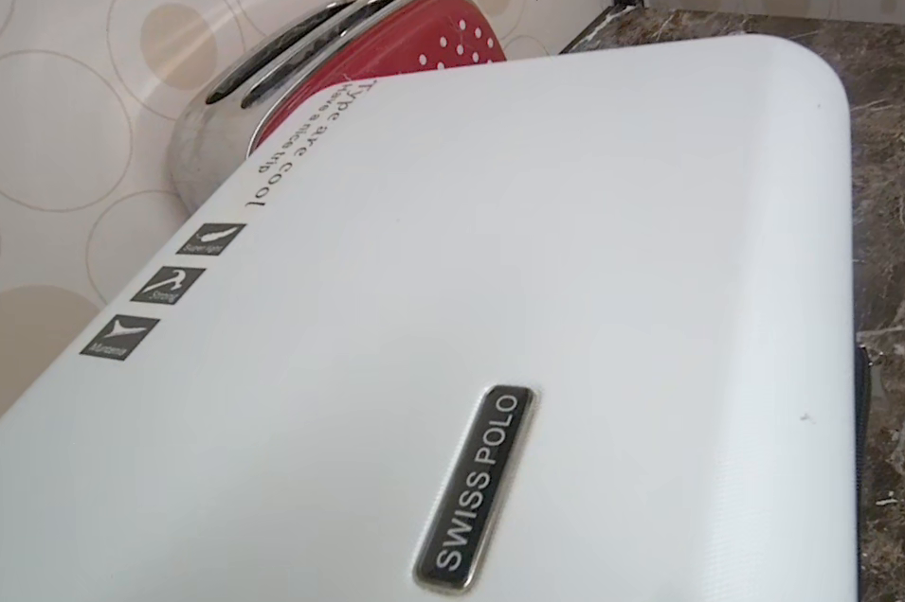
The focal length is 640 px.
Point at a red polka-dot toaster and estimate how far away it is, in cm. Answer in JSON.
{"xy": [420, 29], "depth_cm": 46.2}
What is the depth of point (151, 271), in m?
0.263
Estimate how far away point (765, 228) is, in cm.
17.9
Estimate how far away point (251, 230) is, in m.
0.260
